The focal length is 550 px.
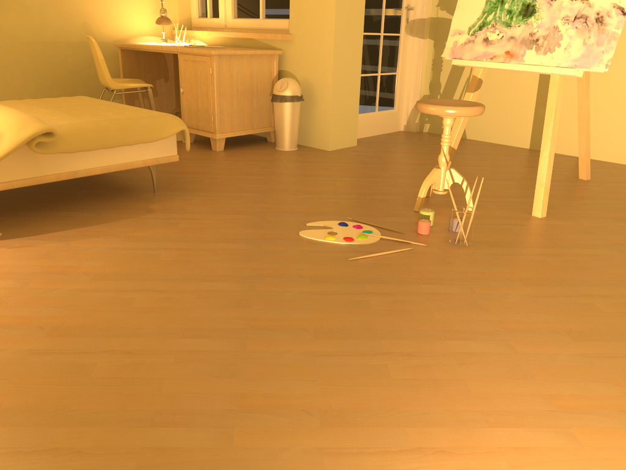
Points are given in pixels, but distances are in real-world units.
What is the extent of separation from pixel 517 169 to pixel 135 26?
3.52m

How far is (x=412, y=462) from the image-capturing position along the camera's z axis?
46.6 inches

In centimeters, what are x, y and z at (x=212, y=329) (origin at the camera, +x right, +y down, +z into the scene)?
(-31, 29, 168)

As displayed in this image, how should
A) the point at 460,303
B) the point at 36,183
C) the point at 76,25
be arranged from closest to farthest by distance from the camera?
the point at 460,303, the point at 36,183, the point at 76,25

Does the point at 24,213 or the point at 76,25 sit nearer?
the point at 24,213

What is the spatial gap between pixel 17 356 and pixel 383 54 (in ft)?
13.2

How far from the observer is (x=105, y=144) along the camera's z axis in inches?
104

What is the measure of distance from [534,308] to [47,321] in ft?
5.25

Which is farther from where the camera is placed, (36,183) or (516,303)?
(36,183)

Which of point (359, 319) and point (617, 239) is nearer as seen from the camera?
point (359, 319)

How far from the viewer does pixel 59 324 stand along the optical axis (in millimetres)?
1679

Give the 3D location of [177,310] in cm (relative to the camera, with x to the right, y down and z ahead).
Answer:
(-44, 25, 179)

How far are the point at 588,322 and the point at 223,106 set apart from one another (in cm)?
302

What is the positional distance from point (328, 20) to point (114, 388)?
3.27 metres

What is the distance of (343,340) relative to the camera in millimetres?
1646

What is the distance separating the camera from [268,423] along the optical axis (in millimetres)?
1288

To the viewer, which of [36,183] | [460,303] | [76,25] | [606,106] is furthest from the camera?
[76,25]

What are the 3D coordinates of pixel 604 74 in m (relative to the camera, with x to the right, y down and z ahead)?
(2.17, -1.20, 4.06)

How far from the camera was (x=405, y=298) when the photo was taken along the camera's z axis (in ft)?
6.30

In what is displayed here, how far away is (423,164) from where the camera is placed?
3919mm

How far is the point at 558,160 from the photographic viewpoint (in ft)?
13.7

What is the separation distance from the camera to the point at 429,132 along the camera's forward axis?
5.19 meters

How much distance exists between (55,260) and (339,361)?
126 centimetres
